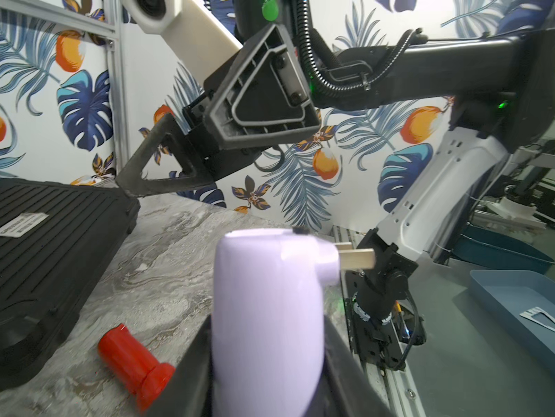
> what is distance of the surface at (x=349, y=316) to the camera
The z-distance from the camera to the surface at (x=349, y=316) is 45.2cm.
> Find the distance between the surface at (x=361, y=14) and the camera.
The camera's distance to the surface at (x=361, y=14) comes out to 52.9cm.
> What's the distance to the surface at (x=97, y=276) from the camera position?
Measured from the camera, the surface at (x=97, y=276) is 34.4cm away.
> Tell me if the surface at (x=22, y=222) is beyond 20cm from the camera. True or false?
true
